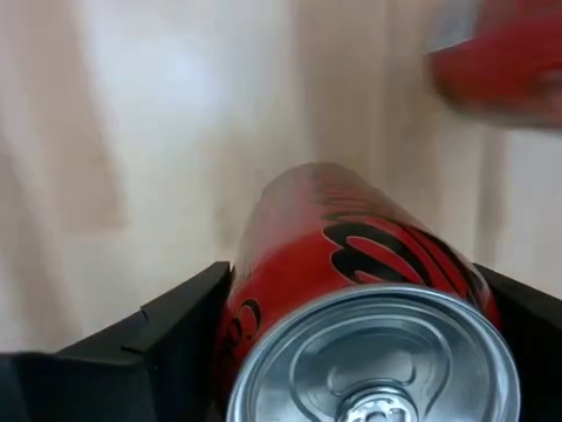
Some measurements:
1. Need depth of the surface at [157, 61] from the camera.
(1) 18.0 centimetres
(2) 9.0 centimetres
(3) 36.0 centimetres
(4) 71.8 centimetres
(1)
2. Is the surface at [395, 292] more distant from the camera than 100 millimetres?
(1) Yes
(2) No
(2)
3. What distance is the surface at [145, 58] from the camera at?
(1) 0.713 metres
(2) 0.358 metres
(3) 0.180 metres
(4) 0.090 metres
(3)
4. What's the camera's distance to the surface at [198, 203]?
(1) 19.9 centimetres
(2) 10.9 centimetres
(1)
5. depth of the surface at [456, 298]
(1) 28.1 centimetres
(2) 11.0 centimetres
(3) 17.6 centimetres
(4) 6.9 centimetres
(4)
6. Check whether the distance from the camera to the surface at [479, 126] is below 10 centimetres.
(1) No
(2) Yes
(1)
